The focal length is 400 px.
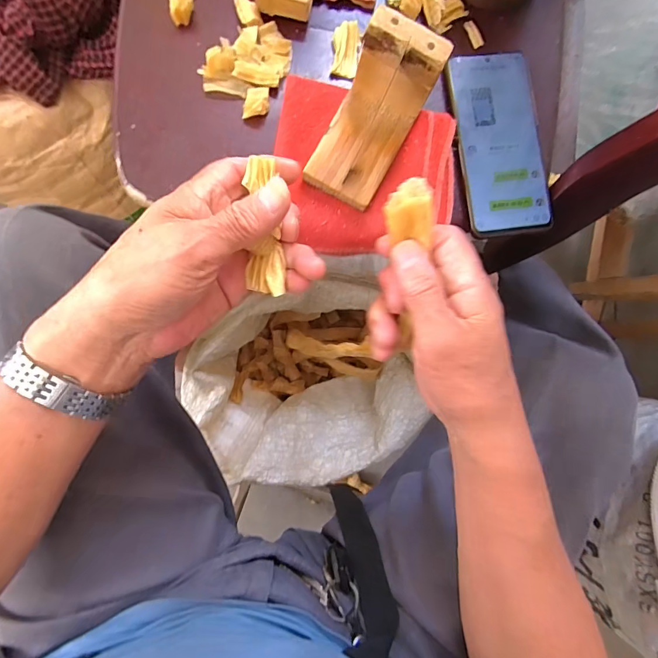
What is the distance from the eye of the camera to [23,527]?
0.729 feet

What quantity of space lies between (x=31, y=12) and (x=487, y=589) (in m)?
0.706

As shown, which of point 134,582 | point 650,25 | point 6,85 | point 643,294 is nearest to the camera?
point 134,582

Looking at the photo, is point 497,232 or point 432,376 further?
point 497,232

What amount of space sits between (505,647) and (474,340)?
0.668 feet

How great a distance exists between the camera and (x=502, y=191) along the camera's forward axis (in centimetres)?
35.5

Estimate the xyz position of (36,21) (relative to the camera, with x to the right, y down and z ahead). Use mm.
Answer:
(-332, -349, 455)

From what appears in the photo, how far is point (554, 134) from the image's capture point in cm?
38.5

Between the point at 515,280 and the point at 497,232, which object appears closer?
the point at 497,232

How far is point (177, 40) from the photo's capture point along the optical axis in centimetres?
34.7

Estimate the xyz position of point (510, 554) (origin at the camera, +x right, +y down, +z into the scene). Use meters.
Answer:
(0.111, 0.138, 0.245)

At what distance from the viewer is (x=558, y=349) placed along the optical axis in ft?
1.268

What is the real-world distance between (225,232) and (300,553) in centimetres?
33.9

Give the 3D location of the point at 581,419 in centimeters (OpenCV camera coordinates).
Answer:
(20.6, 7.4, 32.8)

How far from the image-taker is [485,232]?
34.9cm

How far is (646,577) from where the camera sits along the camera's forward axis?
439mm

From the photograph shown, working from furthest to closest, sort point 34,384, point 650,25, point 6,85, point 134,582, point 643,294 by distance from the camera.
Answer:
point 643,294 → point 6,85 → point 650,25 → point 134,582 → point 34,384

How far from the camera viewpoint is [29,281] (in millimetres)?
278

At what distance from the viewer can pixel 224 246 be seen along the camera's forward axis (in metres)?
0.212

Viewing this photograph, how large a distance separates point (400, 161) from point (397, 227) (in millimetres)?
149

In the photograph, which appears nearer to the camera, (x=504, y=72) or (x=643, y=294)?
(x=504, y=72)

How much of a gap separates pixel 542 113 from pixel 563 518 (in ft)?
1.186

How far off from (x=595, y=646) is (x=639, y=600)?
0.950 ft
